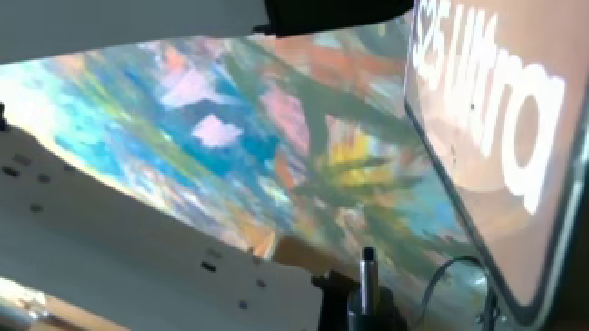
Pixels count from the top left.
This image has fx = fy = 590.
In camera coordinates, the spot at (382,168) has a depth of 1.17 m.
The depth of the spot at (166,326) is 0.29 m.
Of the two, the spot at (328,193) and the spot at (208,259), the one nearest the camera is the spot at (208,259).
